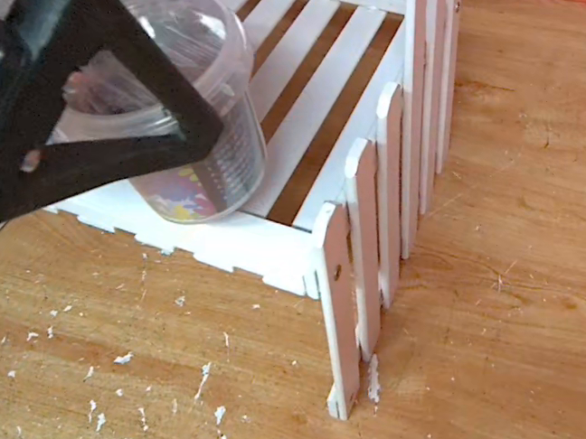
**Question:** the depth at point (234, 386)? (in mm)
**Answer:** 387 mm

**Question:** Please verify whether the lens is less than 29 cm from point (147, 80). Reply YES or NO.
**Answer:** YES

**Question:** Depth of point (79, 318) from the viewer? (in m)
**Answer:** 0.433 m

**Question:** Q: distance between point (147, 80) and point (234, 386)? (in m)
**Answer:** 0.239 m

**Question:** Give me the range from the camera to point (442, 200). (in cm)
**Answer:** 44.3 cm

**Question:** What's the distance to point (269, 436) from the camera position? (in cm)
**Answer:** 36.6 cm

